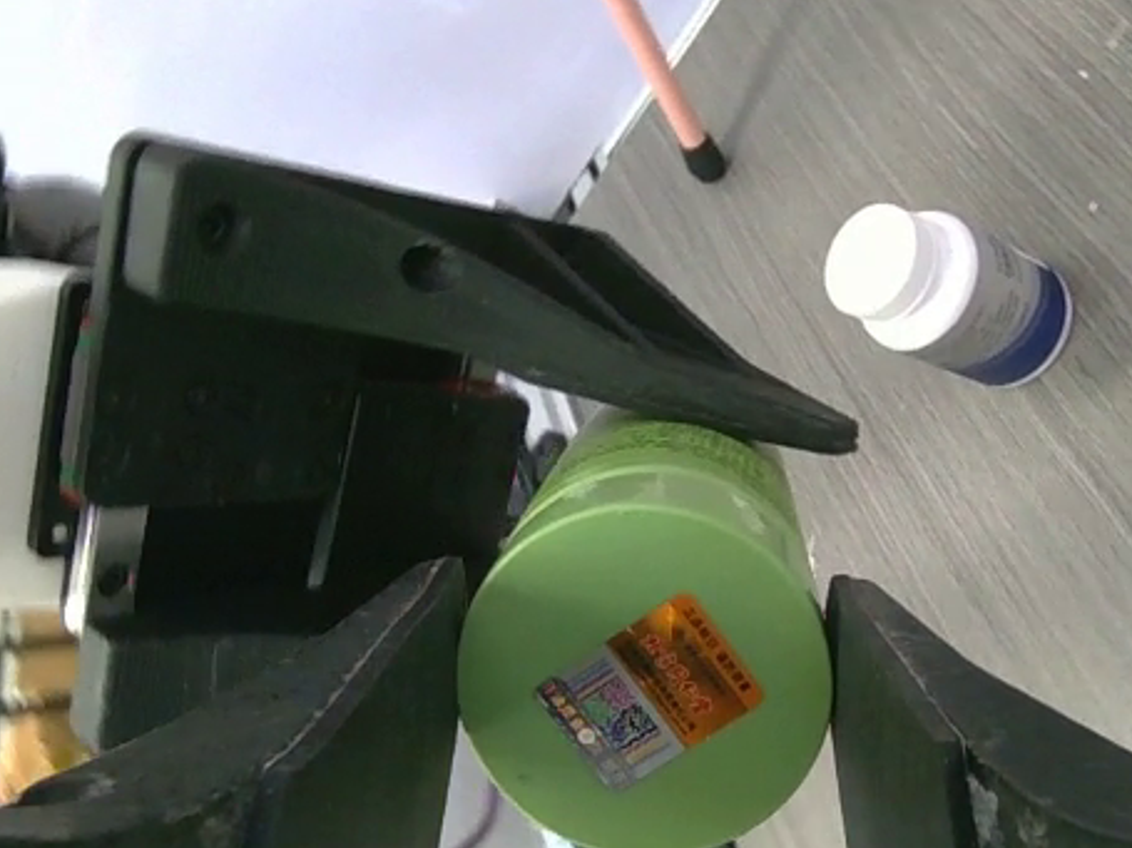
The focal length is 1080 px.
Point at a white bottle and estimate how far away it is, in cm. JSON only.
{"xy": [961, 302], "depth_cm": 35.9}
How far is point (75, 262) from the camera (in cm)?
22.1
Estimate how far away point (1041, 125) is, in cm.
42.3
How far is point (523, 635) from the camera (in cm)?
13.7
